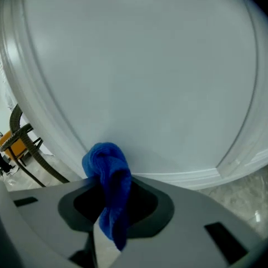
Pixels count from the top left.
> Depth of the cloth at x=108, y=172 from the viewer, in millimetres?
77 millimetres
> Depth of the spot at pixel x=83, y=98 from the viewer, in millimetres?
57 millimetres
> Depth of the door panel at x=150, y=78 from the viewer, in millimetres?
46 millimetres
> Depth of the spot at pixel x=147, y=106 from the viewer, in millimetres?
58 millimetres
